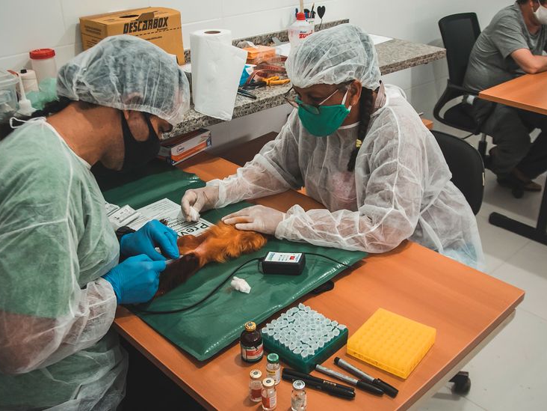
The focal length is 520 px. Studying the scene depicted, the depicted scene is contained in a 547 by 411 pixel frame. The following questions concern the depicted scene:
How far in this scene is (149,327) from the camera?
1.33 m

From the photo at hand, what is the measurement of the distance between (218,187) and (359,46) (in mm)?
671

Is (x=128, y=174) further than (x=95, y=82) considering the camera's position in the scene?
Yes

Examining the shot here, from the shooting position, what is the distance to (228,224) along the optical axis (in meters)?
1.64

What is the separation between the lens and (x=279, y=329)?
1.26 metres

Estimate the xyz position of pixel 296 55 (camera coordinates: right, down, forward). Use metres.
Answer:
(0.07, -0.48, 1.66)

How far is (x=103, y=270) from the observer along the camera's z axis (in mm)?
1324

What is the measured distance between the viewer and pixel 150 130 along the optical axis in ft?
4.50

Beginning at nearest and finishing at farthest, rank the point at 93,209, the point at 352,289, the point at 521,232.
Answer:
the point at 93,209 < the point at 352,289 < the point at 521,232

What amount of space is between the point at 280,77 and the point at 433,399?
156cm

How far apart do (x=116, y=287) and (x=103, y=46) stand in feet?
1.94

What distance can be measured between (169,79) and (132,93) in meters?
0.11

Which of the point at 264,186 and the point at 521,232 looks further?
the point at 521,232

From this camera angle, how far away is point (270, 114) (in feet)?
10.2

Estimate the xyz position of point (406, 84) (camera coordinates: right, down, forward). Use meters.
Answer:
(1.06, -0.96, 4.10)

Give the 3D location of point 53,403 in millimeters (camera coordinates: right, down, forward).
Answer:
(-532, 477, 1287)

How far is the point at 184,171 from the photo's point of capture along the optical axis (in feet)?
6.94

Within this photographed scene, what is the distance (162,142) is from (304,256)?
3.01 feet

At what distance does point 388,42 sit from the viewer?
3.11 metres

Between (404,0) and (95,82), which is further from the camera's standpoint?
(404,0)

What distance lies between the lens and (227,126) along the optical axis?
286 centimetres

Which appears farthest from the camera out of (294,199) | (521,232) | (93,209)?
(521,232)

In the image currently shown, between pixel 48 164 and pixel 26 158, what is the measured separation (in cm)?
4
